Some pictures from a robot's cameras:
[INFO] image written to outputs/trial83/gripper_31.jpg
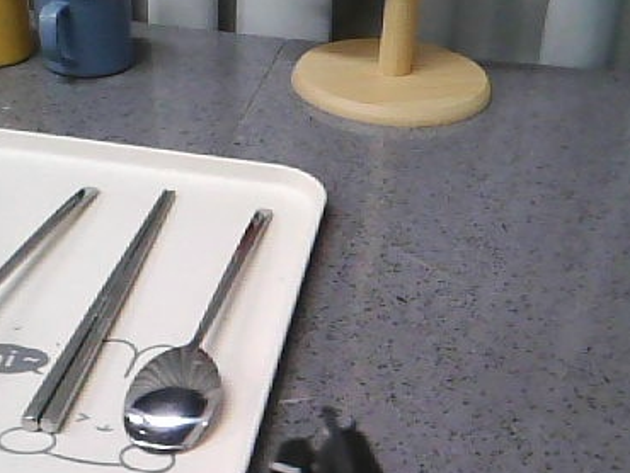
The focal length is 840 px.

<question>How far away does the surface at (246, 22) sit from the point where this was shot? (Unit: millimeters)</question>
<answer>731 millimeters</answer>
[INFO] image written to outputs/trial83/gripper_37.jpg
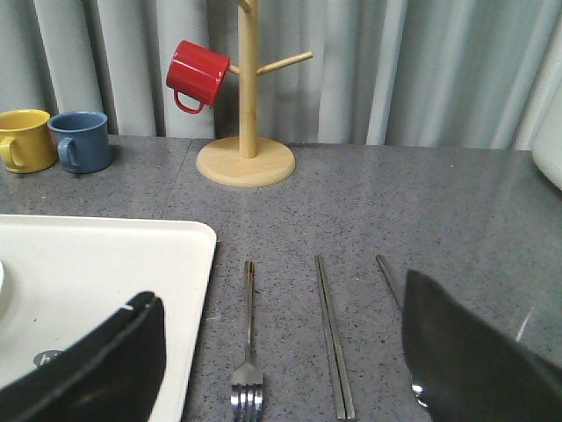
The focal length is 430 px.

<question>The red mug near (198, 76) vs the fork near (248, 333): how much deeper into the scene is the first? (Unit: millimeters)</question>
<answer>187 millimeters</answer>
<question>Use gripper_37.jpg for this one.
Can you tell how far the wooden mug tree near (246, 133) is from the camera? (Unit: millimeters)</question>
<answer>631 millimeters</answer>
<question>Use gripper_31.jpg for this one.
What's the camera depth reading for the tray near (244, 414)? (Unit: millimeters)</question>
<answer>332 millimeters</answer>
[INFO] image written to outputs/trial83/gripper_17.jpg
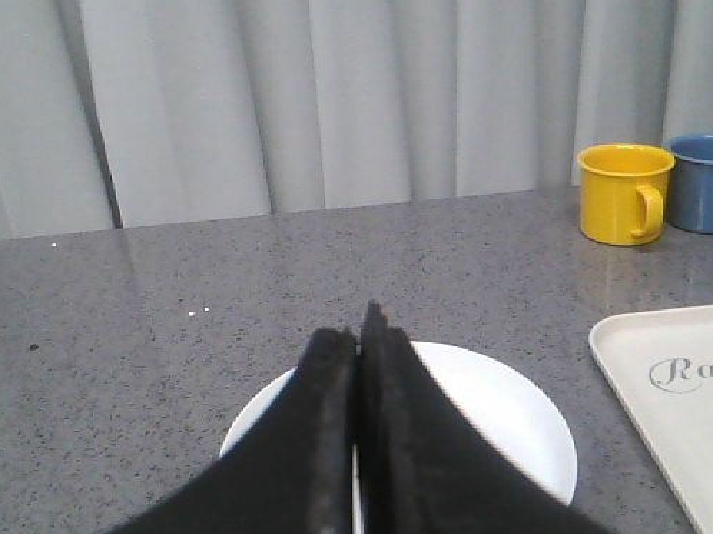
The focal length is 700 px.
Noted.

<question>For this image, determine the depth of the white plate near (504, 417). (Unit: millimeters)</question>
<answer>412 millimeters</answer>
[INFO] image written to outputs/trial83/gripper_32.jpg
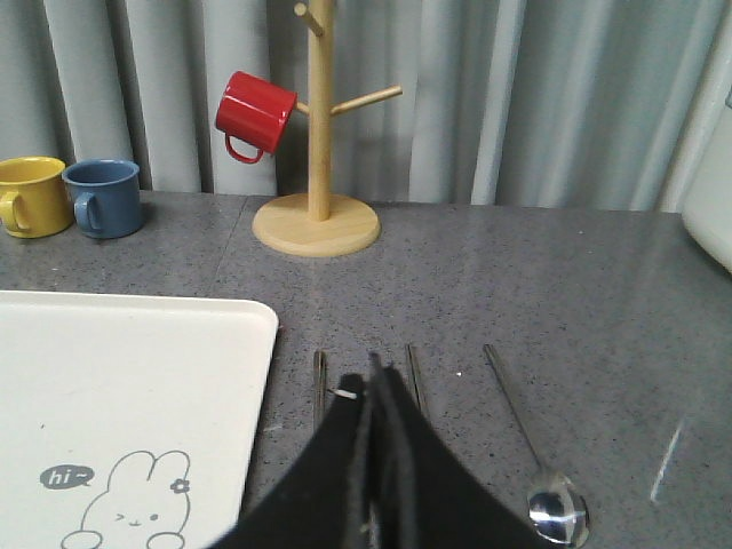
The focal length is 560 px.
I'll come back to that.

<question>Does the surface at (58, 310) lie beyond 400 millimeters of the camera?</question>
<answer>Yes</answer>
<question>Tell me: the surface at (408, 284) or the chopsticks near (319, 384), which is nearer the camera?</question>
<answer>The chopsticks near (319, 384)</answer>
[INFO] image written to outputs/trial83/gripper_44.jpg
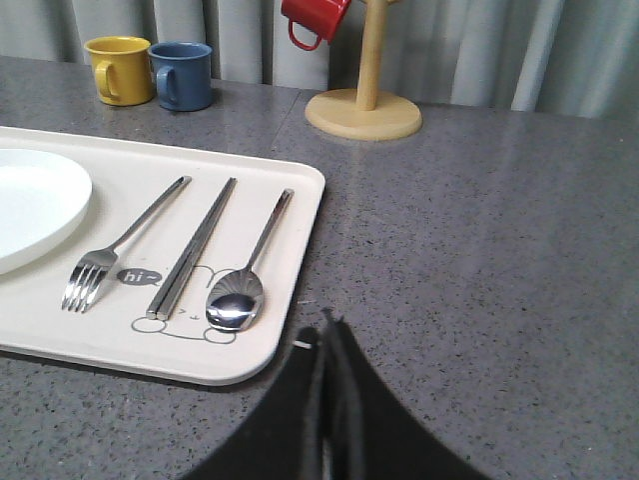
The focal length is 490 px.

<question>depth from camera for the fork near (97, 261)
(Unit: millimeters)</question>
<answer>344 millimeters</answer>
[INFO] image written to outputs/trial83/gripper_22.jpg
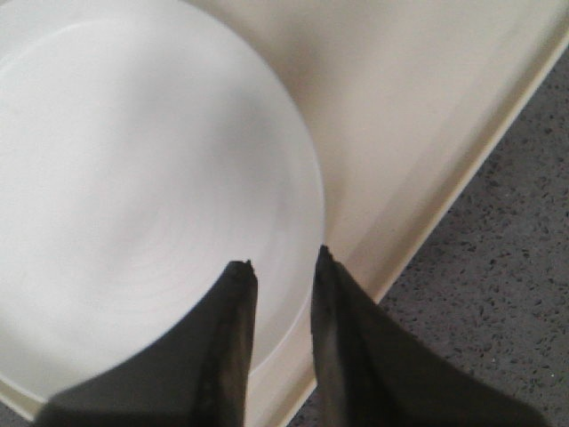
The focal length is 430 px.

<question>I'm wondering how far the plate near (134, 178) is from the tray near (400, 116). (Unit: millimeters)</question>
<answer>119 millimeters</answer>
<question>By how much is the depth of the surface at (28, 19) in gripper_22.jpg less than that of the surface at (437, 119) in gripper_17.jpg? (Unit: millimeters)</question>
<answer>512 millimeters</answer>
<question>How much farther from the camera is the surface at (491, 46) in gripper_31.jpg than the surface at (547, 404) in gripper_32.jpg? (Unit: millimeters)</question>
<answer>281 millimeters</answer>
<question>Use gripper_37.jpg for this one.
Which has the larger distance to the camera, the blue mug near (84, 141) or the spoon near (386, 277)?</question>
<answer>The blue mug</answer>
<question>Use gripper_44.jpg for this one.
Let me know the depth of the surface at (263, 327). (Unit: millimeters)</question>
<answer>321 millimeters</answer>
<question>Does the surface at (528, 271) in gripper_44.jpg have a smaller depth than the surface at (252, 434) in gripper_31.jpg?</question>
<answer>No</answer>
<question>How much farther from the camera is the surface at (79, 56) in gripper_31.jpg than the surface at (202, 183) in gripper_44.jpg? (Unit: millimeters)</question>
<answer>148 millimeters</answer>
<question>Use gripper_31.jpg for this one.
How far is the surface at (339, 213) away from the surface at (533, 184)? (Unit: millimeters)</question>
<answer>130 millimeters</answer>
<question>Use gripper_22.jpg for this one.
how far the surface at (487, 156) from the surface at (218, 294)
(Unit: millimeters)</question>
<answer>136 millimeters</answer>
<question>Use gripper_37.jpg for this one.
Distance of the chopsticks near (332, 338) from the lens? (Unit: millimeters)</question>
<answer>384 millimeters</answer>
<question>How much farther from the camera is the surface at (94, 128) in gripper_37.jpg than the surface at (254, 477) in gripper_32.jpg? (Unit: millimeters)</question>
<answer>229 millimeters</answer>
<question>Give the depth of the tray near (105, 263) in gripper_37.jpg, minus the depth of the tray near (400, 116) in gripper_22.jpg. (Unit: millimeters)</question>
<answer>267 millimeters</answer>
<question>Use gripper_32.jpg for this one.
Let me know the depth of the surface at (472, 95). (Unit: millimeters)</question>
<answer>691 millimeters</answer>
